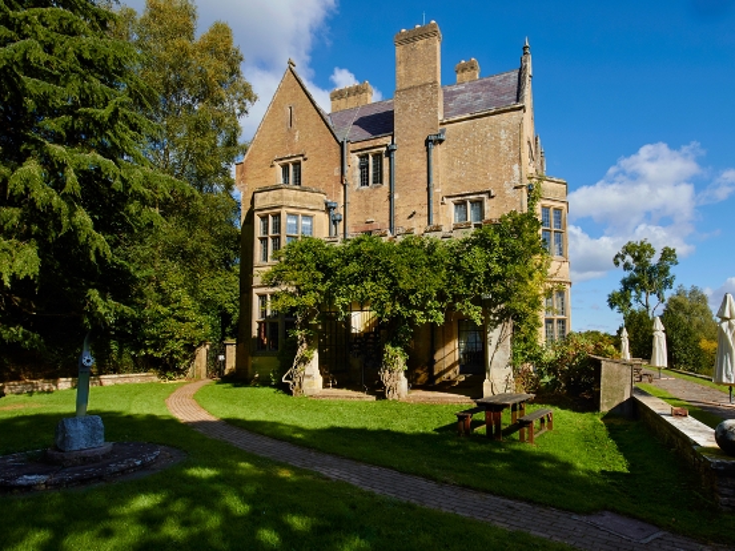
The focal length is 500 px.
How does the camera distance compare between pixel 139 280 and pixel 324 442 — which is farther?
pixel 139 280

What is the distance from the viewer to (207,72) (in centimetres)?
2902

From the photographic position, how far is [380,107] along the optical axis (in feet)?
83.8

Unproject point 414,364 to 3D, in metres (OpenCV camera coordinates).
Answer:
(1.96, 3.67, 20.52)

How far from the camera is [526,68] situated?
2123 cm

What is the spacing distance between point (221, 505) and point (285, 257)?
11.9m

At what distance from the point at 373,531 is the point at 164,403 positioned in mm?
11760

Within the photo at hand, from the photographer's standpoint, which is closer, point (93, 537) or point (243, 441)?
point (93, 537)

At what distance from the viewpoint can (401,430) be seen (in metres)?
11.1

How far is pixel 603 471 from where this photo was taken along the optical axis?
26.5 ft

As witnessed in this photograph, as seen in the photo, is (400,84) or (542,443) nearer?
(542,443)

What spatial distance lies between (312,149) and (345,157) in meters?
2.03

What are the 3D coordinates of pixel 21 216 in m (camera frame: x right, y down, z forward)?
(-9.55, -1.64, 13.76)

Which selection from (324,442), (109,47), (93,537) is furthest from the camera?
(109,47)

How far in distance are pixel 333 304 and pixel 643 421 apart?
31.0ft

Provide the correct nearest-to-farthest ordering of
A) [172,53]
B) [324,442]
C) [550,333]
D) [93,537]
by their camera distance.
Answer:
[93,537]
[324,442]
[550,333]
[172,53]

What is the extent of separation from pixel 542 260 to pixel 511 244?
196 centimetres

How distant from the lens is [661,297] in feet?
165

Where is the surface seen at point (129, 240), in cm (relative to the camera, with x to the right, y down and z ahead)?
(-1120, -167, 2344)

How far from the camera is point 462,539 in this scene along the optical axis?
519 cm

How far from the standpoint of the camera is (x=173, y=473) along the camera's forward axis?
7306 millimetres

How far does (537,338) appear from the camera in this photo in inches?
615

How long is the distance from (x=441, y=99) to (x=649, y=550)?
1936cm
